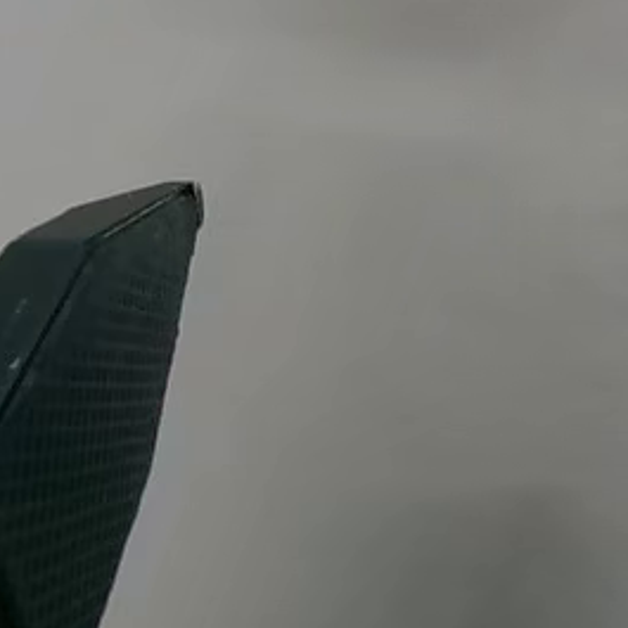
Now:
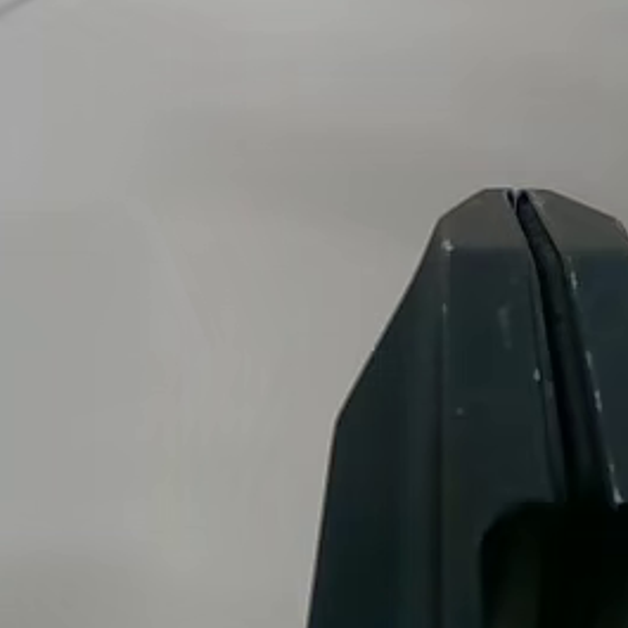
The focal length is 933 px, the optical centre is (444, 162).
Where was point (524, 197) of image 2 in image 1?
on the gripper
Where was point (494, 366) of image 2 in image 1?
on the gripper
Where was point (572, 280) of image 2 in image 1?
on the gripper
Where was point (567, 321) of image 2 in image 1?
on the gripper
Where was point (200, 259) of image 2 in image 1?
out of view
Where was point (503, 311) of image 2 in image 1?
on the gripper
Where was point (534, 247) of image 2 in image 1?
on the gripper
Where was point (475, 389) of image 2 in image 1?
on the gripper
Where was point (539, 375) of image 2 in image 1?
on the gripper
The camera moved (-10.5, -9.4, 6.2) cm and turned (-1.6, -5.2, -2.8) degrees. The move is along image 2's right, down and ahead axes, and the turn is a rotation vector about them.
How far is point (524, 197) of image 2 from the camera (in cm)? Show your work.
In image 1: it moves with the camera, so can't triangulate
Depth by eye ≈ 8.6 cm
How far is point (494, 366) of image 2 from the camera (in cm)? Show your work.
In image 1: it moves with the camera, so can't triangulate
Depth by eye ≈ 6.4 cm
